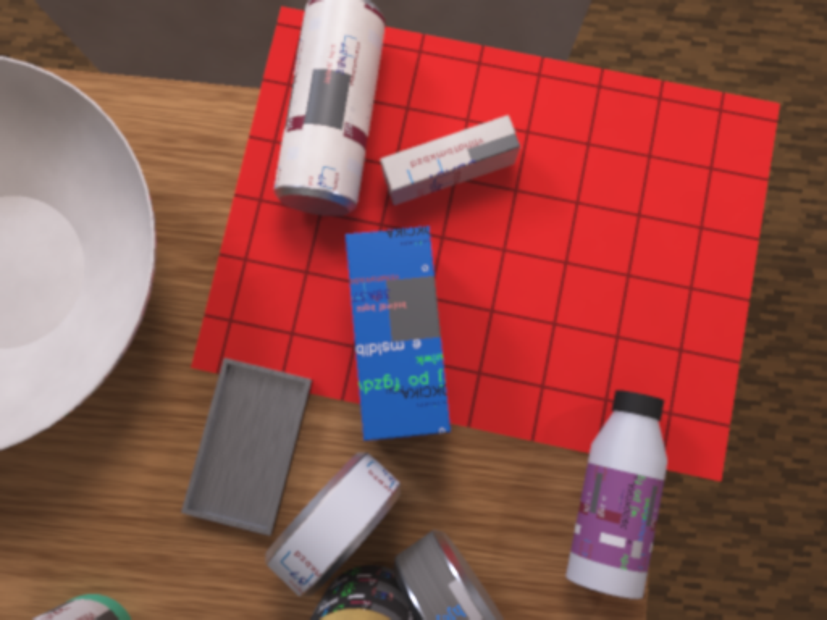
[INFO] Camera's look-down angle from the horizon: 82 degrees
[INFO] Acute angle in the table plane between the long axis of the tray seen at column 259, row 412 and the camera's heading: 18 degrees
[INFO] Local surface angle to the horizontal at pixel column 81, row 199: 32 degrees
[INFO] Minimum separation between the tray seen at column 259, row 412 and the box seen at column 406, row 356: 0.034 meters
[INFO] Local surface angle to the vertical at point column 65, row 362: 56 degrees
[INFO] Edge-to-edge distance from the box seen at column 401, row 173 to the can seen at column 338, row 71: 0.011 meters
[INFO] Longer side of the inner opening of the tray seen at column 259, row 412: 0.094 meters
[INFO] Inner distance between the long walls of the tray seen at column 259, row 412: 0.052 meters
